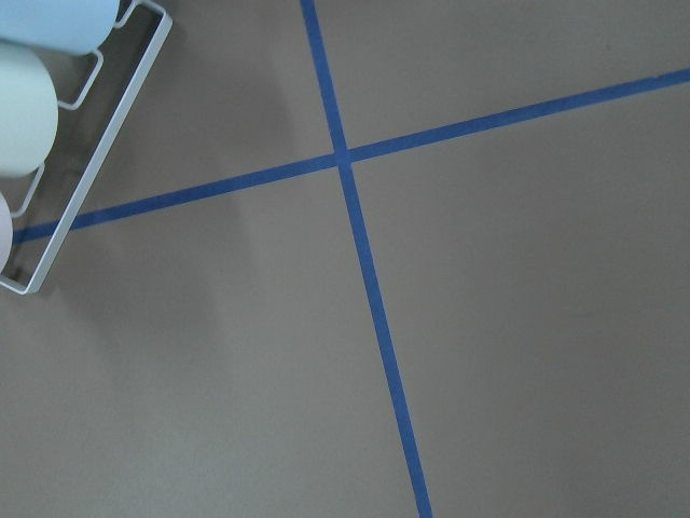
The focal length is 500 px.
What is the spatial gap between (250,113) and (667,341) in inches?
13.71

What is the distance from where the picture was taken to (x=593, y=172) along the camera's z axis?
1.196ft

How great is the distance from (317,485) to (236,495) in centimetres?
6.1

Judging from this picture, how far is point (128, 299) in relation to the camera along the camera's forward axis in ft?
1.219

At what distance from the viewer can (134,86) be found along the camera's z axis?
1.187 feet

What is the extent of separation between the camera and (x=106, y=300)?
0.372 metres

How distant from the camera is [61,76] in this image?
1.196ft

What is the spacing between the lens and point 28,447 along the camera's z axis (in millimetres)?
375

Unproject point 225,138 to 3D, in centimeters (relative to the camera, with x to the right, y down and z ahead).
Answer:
(-8.8, -9.0, 36.8)

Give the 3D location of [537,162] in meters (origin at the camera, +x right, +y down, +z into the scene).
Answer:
(0.140, -0.072, 0.365)

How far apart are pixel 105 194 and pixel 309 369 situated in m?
0.199

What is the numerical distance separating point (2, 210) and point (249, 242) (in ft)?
0.497

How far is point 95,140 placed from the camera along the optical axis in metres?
0.367

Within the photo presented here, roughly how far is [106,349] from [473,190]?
0.296m

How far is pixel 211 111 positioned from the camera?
0.367 m

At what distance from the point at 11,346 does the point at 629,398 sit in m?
0.460

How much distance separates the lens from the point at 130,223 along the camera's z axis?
0.370 meters

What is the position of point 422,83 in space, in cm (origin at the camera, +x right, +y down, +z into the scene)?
(5.6, -13.0, 36.5)
